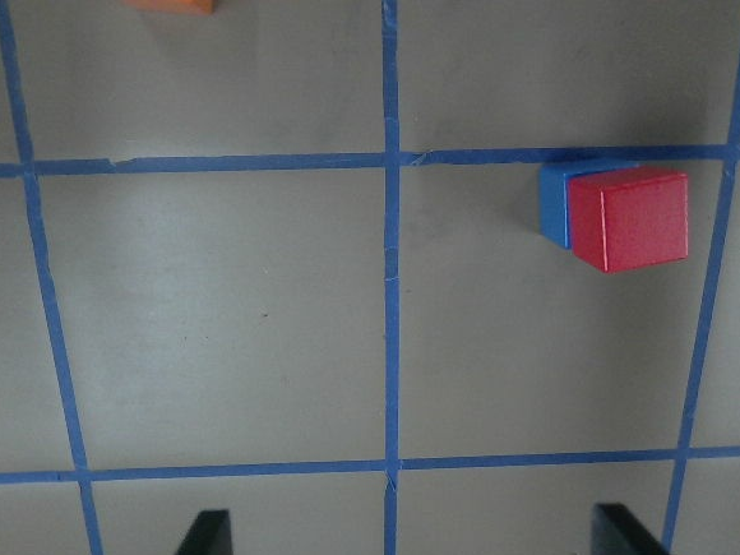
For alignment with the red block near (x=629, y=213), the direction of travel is right.
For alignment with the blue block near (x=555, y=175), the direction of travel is right.
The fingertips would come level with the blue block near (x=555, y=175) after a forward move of 23.1 cm.
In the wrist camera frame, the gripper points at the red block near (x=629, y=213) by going up.
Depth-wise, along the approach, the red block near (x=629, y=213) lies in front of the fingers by 17.6 cm.
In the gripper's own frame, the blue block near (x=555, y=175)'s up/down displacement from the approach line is 11.6 cm up.
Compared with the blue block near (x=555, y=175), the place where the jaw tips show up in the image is lower.
